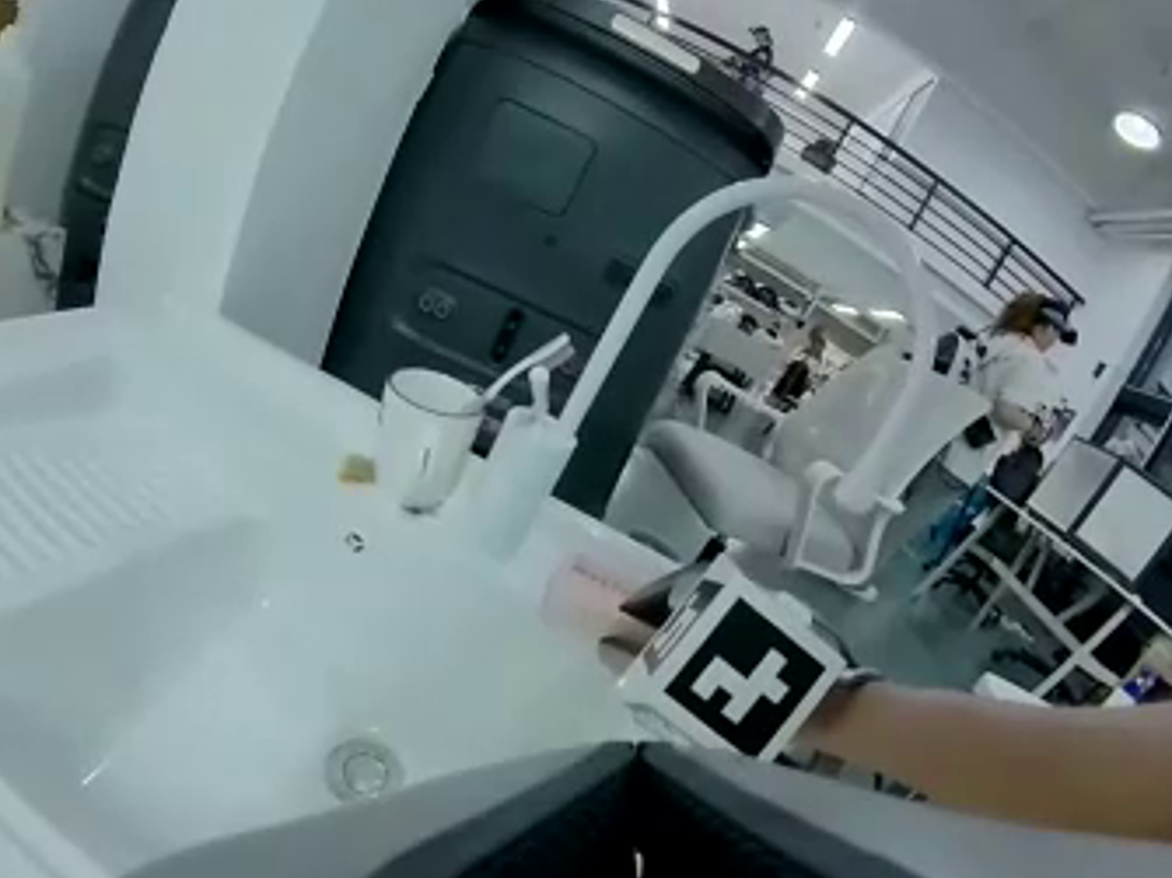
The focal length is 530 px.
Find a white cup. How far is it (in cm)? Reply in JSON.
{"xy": [432, 418], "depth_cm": 35.7}
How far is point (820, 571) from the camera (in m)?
1.10
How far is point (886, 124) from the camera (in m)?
4.67
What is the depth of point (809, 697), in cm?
20.7
